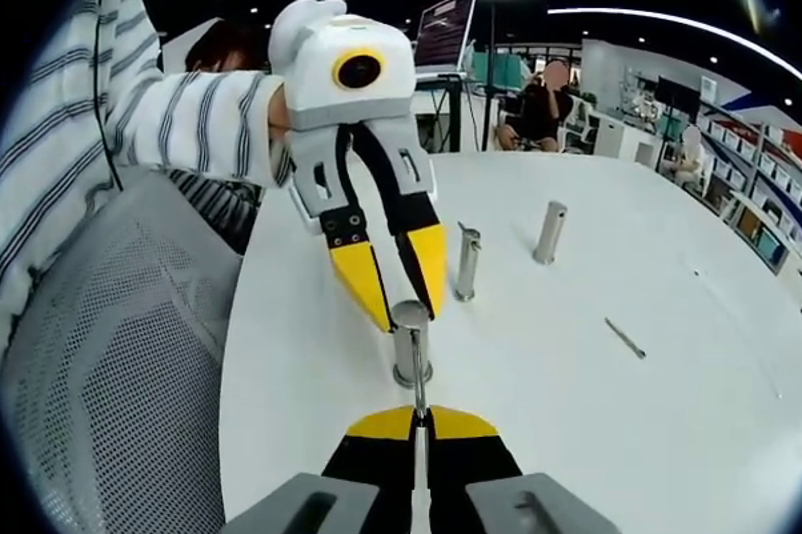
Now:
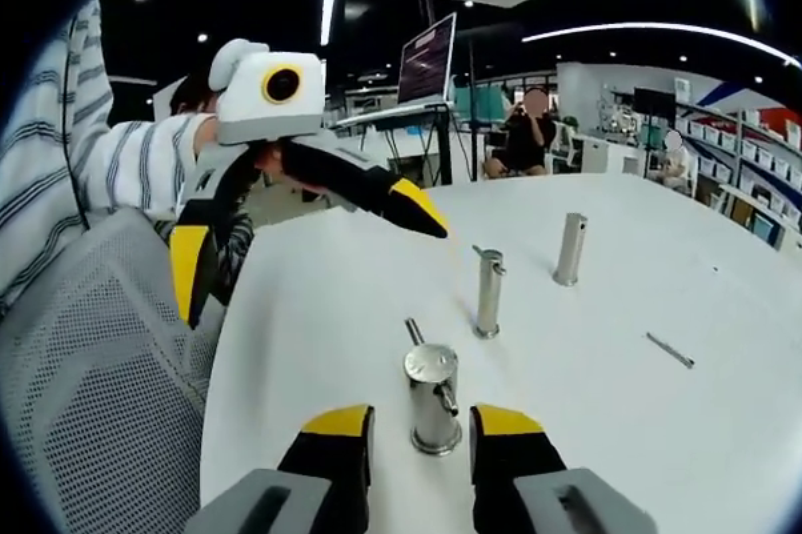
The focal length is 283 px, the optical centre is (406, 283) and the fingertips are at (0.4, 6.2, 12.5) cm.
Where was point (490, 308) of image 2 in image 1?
[468, 276]
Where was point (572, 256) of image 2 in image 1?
[550, 239]
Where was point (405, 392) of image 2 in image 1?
[389, 334]
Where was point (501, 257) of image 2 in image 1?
[479, 237]
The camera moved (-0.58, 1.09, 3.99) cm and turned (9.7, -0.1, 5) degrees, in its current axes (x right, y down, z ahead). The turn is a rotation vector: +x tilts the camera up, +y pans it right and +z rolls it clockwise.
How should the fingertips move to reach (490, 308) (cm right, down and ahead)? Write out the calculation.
Match in image 1: (468, 276)
Lens distortion: too large to triangulate
Depth: about 17.6 cm
Right of the camera: about 5.4 cm
Down from the camera: about 1.6 cm
Offset = (right, down, depth) - fingertips = (5.4, 1.6, 17.6) - (0.4, 6.2, 12.5) = (5.0, -4.6, 5.1) cm
Is that point where the fingertips would close? no
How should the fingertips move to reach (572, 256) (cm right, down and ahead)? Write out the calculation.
Match in image 1: (550, 239)
Lens distortion: too large to triangulate
Depth: about 21.7 cm
Right of the camera: about 14.5 cm
Down from the camera: about -2.4 cm
Offset = (right, down, depth) - fingertips = (14.5, -2.4, 21.7) - (0.4, 6.2, 12.5) = (14.1, -8.6, 9.2) cm
Is that point where the fingertips would close? no
